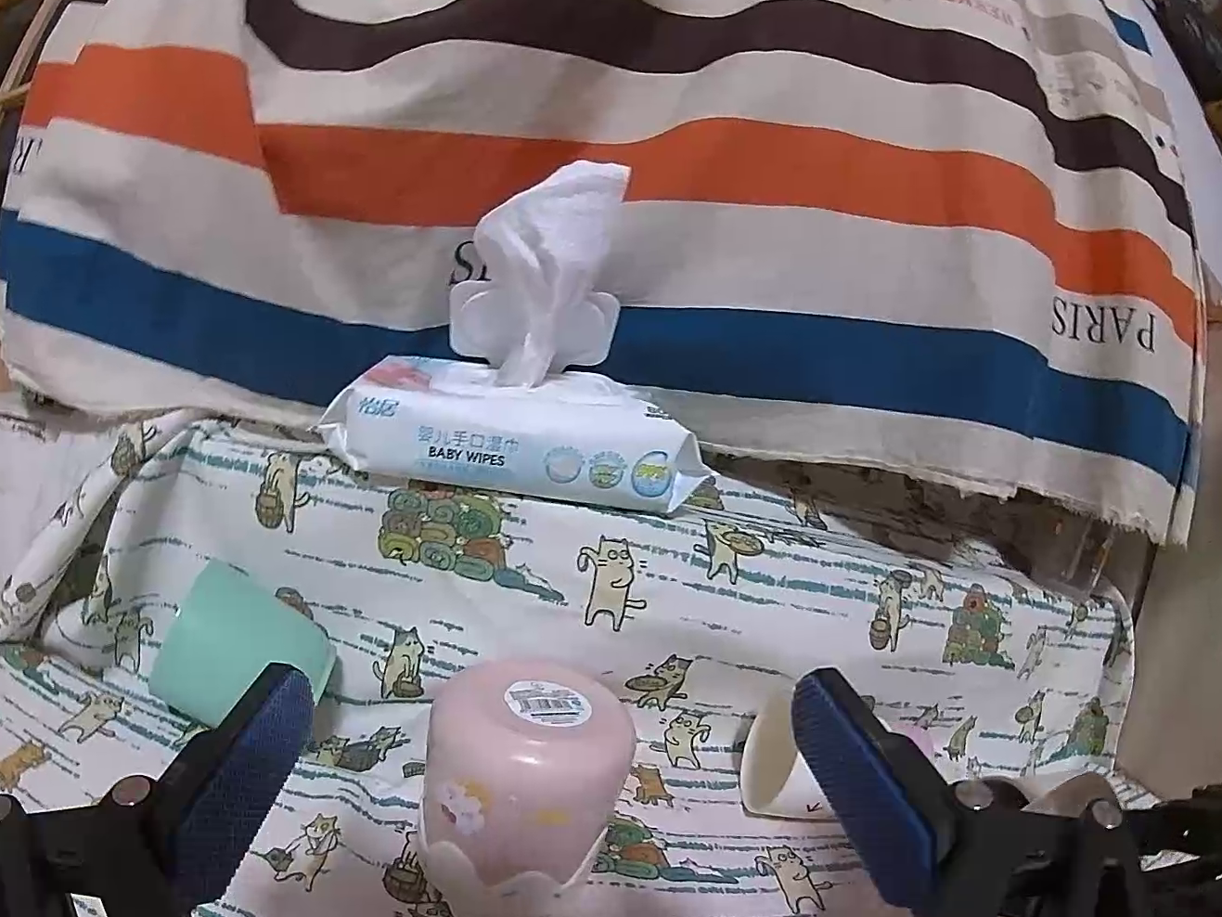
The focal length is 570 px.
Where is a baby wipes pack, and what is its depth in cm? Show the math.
Location: (579, 439)
Edge pixels: (332, 401), (698, 454)
Apparent size = √((698 - 332)² + (454 - 401)²) = 370 px
True size ≈ 20.5 cm
Depth = focal length × true size / apparent size = 570 × 20.5 / 370 = 31.6 cm
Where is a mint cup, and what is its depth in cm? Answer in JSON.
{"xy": [228, 627], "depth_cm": 25.6}
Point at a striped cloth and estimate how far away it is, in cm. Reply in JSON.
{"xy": [904, 238], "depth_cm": 31.6}
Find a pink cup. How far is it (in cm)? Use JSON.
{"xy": [528, 741], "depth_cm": 18.9}
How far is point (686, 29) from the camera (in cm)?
31.1
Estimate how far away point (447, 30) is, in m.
0.260
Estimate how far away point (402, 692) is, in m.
0.325
